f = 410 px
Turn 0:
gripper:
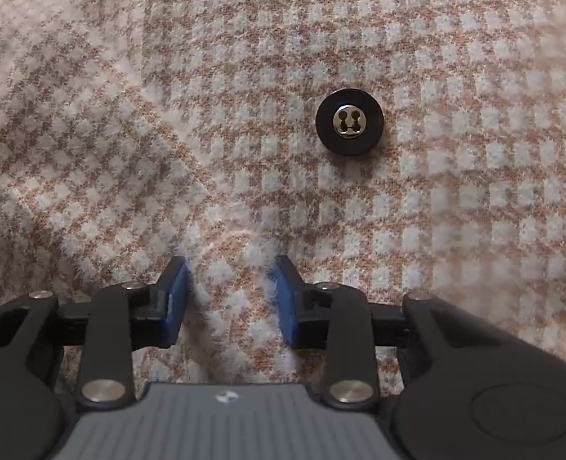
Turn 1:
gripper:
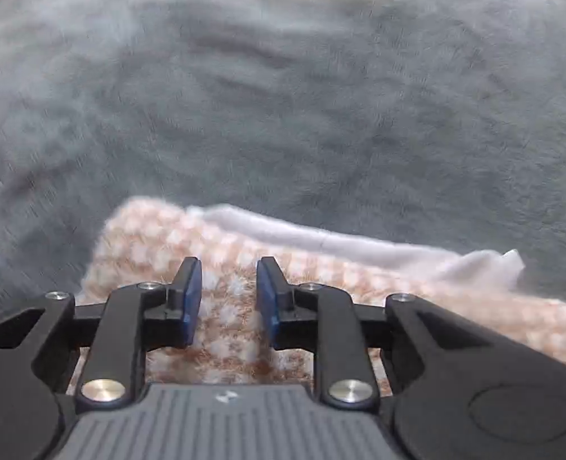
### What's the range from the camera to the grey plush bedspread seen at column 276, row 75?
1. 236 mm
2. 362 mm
2

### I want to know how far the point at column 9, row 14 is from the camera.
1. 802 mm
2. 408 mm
2

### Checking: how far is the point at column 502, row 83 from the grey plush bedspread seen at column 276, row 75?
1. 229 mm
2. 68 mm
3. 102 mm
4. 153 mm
1

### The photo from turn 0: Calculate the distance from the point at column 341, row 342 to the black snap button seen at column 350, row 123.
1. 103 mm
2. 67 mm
1

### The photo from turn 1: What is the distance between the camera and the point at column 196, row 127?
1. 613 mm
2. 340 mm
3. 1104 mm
2

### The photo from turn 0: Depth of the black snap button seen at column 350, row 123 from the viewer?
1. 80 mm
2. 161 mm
2

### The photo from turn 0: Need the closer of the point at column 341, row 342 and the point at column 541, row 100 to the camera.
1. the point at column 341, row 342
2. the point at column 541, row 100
1

